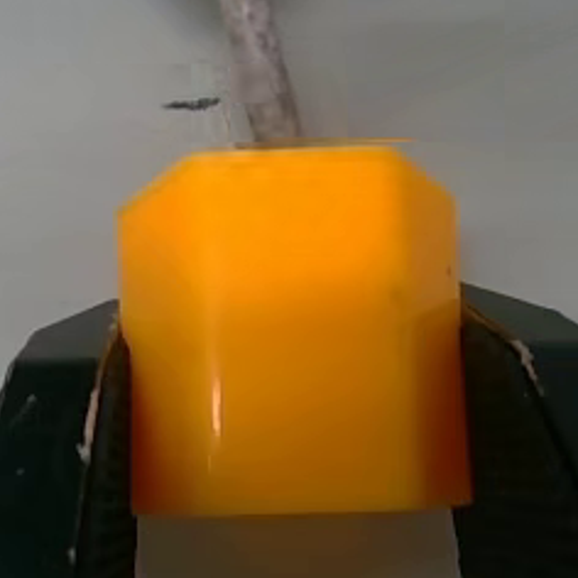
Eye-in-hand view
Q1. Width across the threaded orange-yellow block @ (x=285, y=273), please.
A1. about 2.9 cm

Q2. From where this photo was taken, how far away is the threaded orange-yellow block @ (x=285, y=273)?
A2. about 7.8 cm

